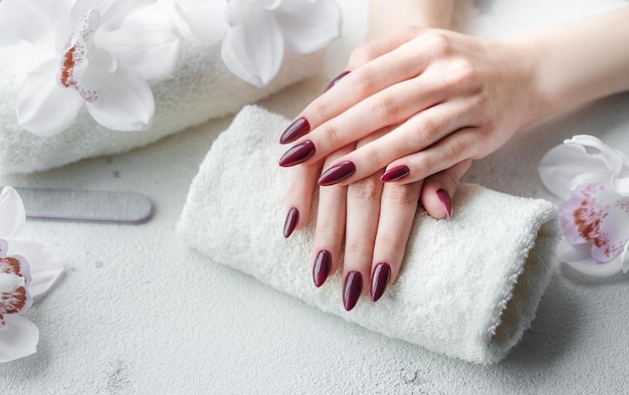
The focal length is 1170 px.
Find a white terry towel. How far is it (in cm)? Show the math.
Location: (437, 271)
Opposite edges: (190, 193), (540, 295)
Size in the image = √((540 - 190)² + (295 - 193)²) = 365 px
Actual size ≈ 21.4 cm
Distance = focal length × actual size / size in the image = 1170 × 21.4 / 365 = 68.6 cm
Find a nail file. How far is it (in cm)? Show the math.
Location: (85, 205)
Opposite edges: (22, 200), (152, 209)
Size in the image = √((152 - 22)² + (209 - 200)²) = 130 px
Actual size ≈ 8.6 cm
Distance = focal length × actual size / size in the image = 1170 × 8.6 / 130 = 77.4 cm
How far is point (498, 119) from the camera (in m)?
0.74
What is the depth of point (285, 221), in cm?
69.7
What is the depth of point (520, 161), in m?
0.80
